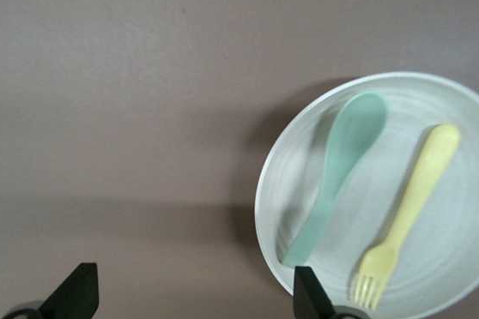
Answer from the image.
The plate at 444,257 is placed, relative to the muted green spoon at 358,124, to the right in this shot.
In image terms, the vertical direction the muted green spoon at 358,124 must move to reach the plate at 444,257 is down.
